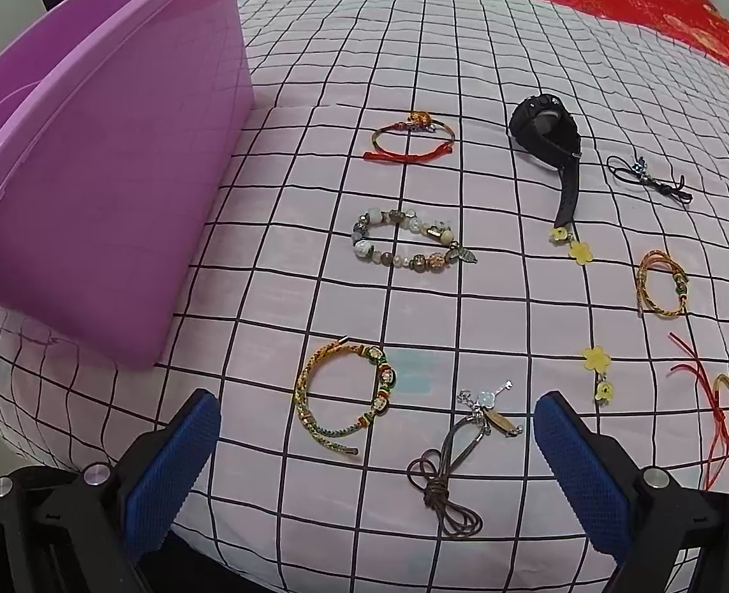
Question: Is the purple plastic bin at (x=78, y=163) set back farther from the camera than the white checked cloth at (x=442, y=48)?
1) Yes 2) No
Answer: 2) No

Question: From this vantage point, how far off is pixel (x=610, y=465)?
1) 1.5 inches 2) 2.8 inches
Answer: 2) 2.8 inches

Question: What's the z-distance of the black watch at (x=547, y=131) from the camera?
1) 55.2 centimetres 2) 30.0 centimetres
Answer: 2) 30.0 centimetres

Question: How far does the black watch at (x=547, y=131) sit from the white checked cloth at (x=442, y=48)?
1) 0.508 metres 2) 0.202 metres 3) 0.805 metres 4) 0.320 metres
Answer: 2) 0.202 metres

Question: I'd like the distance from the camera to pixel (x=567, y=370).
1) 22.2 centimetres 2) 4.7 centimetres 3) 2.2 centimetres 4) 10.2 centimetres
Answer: 1) 22.2 centimetres

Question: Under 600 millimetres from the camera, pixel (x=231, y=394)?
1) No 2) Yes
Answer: 2) Yes

